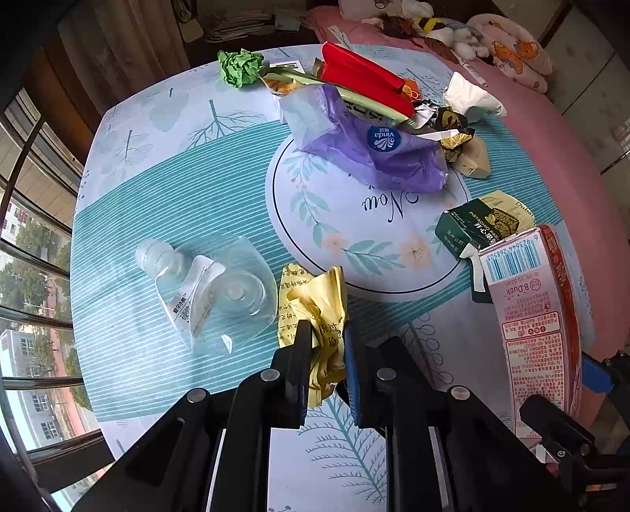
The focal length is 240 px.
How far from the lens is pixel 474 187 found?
208mm

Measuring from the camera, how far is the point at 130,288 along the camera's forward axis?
0.478 feet

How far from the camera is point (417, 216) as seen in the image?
0.186 metres

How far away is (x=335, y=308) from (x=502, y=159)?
30.9 centimetres

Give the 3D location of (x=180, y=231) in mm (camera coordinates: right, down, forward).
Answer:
(-112, -29, 163)

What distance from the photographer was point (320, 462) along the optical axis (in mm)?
128

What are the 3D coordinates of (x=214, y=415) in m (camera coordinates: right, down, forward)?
(-0.036, 0.048, 0.063)

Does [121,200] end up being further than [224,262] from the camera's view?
Yes

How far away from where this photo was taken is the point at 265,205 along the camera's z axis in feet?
0.574

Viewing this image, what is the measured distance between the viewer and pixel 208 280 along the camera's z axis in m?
0.111

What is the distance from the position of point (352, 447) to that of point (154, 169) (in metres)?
0.288

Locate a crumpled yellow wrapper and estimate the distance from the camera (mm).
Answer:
(315, 303), 120 mm

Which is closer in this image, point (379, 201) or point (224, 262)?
point (224, 262)

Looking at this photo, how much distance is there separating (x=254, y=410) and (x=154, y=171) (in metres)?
0.228

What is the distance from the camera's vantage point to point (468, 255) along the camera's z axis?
16.1cm

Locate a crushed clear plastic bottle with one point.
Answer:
(205, 284)

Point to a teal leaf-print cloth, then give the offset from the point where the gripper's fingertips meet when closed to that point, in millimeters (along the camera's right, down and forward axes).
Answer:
(177, 177), offset (-130, -116, 45)

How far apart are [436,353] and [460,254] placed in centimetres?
7.8

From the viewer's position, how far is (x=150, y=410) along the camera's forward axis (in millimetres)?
122
